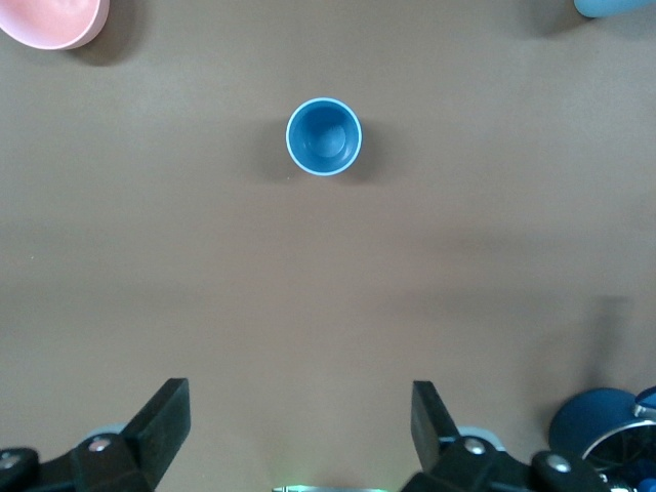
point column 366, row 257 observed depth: 21.8 in
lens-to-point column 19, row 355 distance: 23.8 in
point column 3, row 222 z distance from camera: 21.7 in
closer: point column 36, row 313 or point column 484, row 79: point column 484, row 79
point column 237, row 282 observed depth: 22.4 in
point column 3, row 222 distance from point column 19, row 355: 8.2 in
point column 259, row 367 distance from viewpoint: 23.8 in
